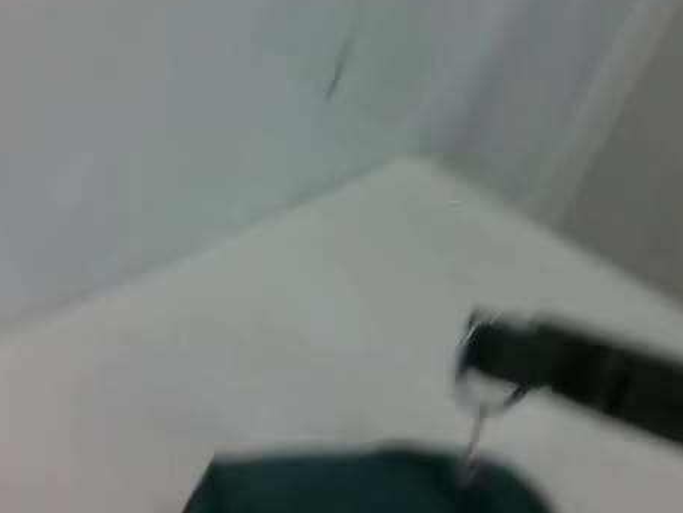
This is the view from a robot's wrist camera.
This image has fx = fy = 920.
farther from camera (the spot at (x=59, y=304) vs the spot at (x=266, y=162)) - The spot at (x=266, y=162)
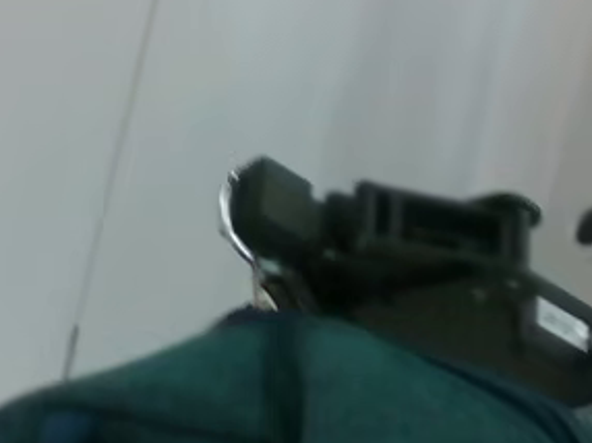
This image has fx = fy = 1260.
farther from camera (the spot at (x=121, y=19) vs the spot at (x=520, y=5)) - The spot at (x=520, y=5)
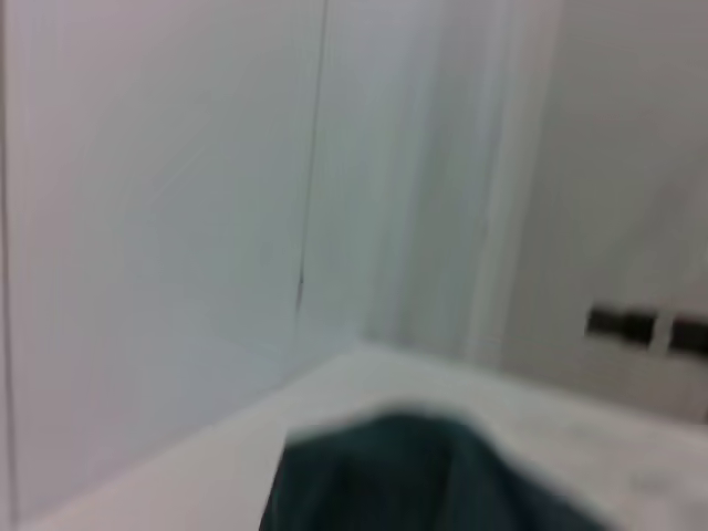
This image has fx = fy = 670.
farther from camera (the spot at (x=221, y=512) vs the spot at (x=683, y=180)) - The spot at (x=683, y=180)
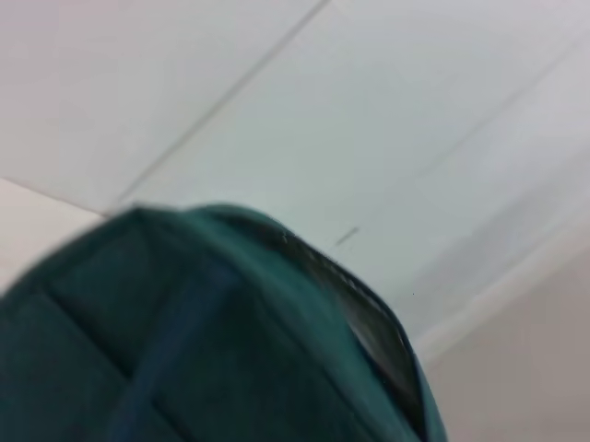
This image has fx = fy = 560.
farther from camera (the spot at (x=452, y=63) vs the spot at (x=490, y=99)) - The spot at (x=490, y=99)
